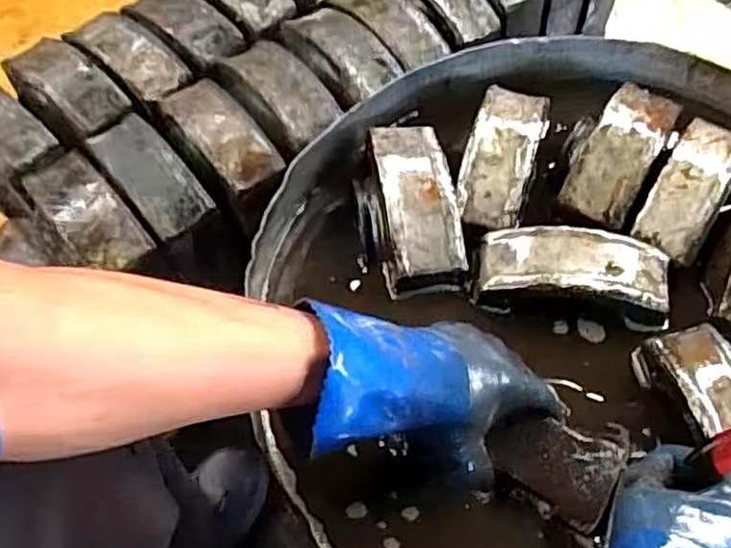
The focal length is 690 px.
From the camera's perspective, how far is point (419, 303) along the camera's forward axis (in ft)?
1.932

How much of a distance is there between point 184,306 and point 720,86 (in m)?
0.566

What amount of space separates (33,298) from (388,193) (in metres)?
0.320

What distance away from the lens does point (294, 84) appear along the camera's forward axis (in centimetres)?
72.9

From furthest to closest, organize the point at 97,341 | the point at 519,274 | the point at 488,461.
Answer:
the point at 519,274 > the point at 488,461 > the point at 97,341

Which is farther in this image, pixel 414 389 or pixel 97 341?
pixel 414 389

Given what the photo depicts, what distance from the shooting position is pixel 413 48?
76.4cm

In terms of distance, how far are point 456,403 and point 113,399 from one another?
208 mm

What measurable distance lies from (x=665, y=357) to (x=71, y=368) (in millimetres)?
402

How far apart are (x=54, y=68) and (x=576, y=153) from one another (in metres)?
0.522

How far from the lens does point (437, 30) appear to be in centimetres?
79.0

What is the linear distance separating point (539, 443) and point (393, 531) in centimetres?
12.6

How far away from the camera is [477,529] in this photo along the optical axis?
0.481 m

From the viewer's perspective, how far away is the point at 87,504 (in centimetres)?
40.0

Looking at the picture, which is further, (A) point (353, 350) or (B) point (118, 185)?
(B) point (118, 185)

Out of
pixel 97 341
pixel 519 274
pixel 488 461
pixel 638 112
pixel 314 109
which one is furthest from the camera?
pixel 314 109

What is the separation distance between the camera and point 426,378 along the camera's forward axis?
441 mm

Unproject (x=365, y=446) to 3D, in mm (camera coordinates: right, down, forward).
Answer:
(1, 131, 518)

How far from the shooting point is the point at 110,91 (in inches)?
29.42

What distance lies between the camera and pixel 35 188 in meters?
0.688

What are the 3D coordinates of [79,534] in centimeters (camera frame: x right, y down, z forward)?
(-16.0, 14.7, 39.7)

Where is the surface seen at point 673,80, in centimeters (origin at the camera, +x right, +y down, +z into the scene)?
(31.1, -19.4, 68.8)
